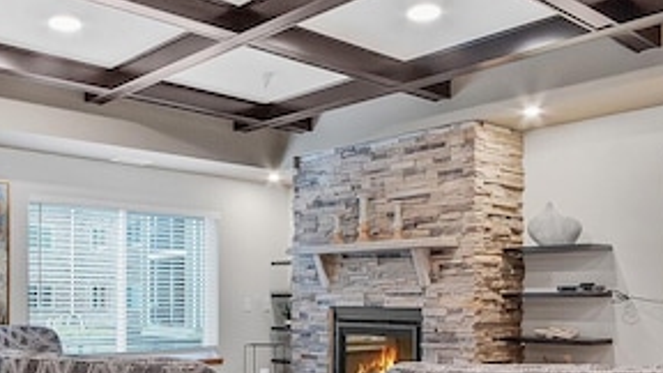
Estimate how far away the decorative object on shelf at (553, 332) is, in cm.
522.3
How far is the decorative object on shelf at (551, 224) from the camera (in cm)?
514.5
